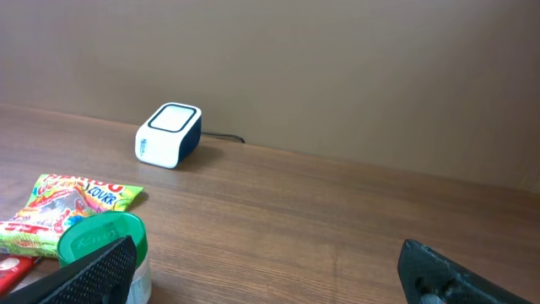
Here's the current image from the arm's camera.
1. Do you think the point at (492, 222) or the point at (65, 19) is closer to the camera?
point at (492, 222)
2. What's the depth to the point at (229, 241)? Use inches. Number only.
13.9
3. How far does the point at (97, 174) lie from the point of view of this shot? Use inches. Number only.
17.9
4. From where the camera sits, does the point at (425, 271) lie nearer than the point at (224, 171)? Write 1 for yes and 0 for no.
1
